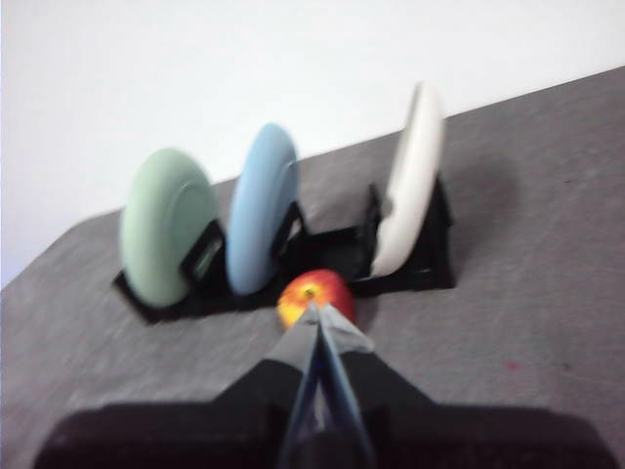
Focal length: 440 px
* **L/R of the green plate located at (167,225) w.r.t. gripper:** left
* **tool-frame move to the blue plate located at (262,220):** 0.055 m to the left; 0.068 m down; 0.279 m forward
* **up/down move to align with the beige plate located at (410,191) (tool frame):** 0.023 m down
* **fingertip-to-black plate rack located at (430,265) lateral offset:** 0.109 m to the right
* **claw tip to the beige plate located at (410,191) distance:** 0.234 m
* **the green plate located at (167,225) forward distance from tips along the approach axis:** 0.333 m
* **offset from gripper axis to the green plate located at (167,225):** 0.164 m to the left; 0.092 m down
